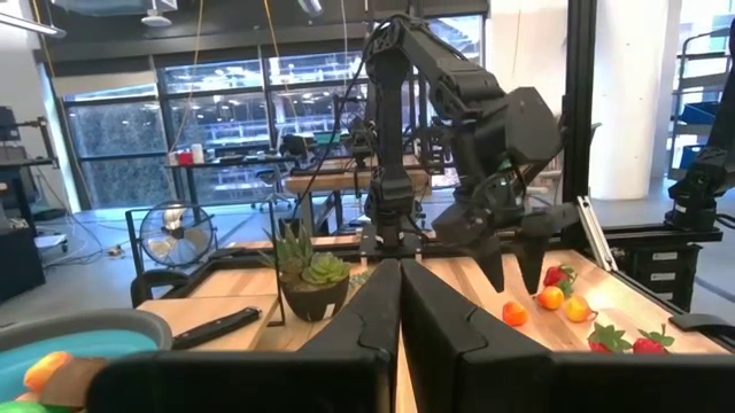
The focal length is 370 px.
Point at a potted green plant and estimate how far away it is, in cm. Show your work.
Location: (315, 273)
Edges: (280, 279), (343, 262)
Size in the image = √((343 - 280)² + (279 - 262)²) = 65 px
Real size ≈ 9.3 cm
Distance from the camera = focal length · real size / size in the image = 370 · 9.3 / 65 = 52.9 cm
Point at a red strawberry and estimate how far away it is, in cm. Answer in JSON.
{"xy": [655, 342], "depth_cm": 38.1}
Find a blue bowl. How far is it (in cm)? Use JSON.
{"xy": [106, 333], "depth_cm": 31.7}
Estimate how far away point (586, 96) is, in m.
0.66
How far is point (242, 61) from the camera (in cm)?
425.0
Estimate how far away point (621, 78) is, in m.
3.56
